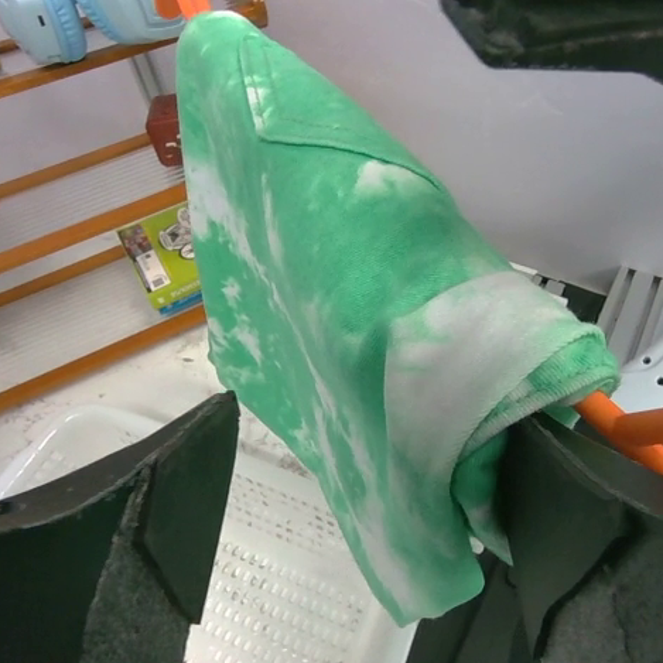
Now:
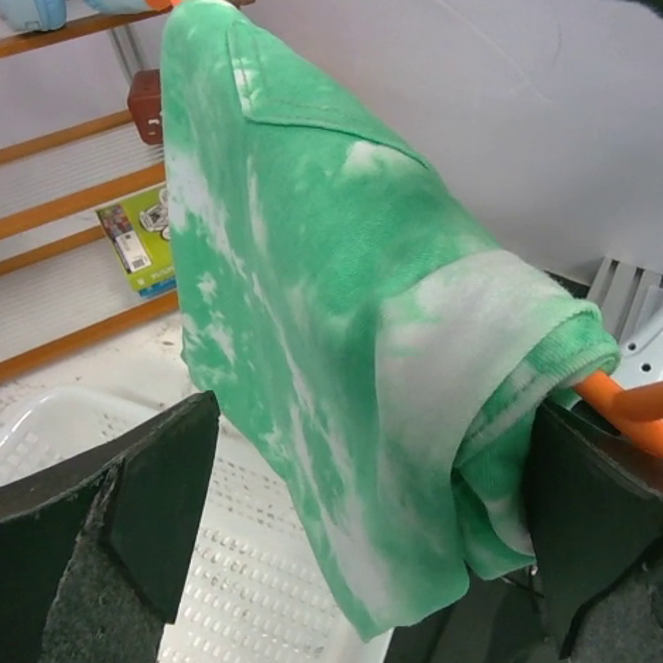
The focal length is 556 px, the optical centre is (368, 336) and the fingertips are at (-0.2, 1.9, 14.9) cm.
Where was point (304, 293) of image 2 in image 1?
[319, 310]
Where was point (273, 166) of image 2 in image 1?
[287, 184]
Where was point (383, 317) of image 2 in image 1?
[394, 335]
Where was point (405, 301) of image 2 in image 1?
[414, 321]
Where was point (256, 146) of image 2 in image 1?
[270, 164]
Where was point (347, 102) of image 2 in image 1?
[357, 119]
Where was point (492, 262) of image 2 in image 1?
[499, 284]
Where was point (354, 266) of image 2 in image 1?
[366, 286]
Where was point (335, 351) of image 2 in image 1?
[350, 366]
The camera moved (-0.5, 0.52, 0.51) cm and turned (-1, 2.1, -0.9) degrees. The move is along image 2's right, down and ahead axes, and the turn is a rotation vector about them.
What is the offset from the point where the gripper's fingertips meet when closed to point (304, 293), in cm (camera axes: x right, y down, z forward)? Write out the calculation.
Same point in image 1: (319, 310)
Lens distortion: small
With the camera's turn undone = (319, 310) rotated by (1, -2.1, 0.9) degrees = (299, 299)
Parallax in y = 299 - 293 = 6 px, too small to triangulate
Estimated depth ~ 15.3 cm
Right of the camera = (x - centre x) * depth / focal length = (304 - 368) * 15.3 / 556 = -1.8 cm
Down from the camera = (y - centre y) * depth / focal length = (293 - 336) * 15.3 / 556 = -1.2 cm
Offset = (right, down, depth) - fingertips = (-1.8, -1.2, 15.3) - (-0.2, 1.9, 14.9) = (-1.6, -3.1, 0.4) cm
Between the fingers? no
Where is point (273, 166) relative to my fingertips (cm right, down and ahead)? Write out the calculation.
Same point in image 1: (287, 184)
Lens distortion: small
With the camera's turn undone = (287, 184) rotated by (1, -2.1, 0.9) degrees = (268, 171)
Parallax in x = 268 - 273 = -5 px, too small to triangulate
Estimated depth ~ 16.4 cm
Right of the camera = (x - centre x) * depth / focal length = (273 - 368) * 16.4 / 556 = -2.8 cm
Down from the camera = (y - centre y) * depth / focal length = (166 - 336) * 16.4 / 556 = -5.0 cm
Offset = (right, down, depth) - fingertips = (-2.8, -5.0, 16.4) - (-0.2, 1.9, 14.9) = (-2.6, -6.9, 1.5) cm
Between the fingers? no
